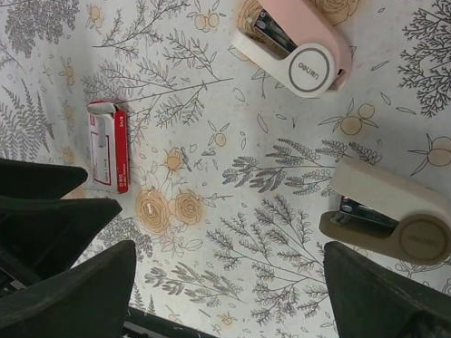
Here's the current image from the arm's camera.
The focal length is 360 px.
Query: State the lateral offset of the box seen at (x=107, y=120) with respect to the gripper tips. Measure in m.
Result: left: 0.097
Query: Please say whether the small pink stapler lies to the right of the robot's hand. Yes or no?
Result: Yes.
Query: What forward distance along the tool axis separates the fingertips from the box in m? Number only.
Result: 0.148
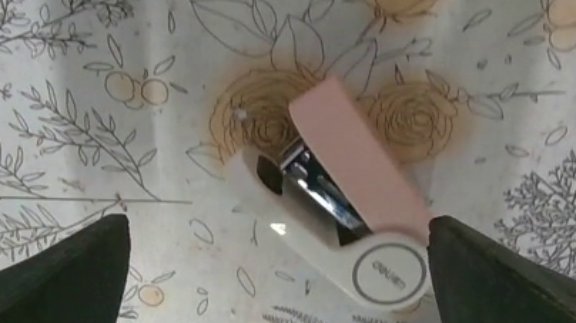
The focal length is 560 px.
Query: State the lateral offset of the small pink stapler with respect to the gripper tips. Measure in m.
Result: right: 0.017
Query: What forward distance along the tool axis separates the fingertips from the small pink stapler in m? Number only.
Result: 0.010
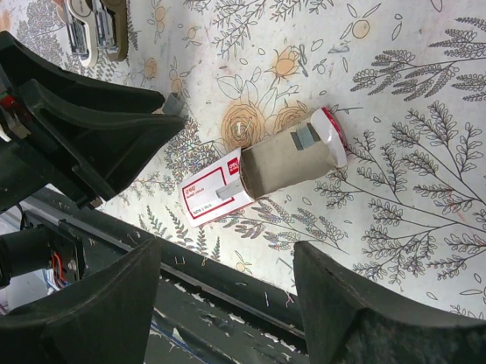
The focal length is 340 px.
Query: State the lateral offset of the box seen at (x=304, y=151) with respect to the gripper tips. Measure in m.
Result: right: 0.047
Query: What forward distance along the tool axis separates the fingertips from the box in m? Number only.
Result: 0.079
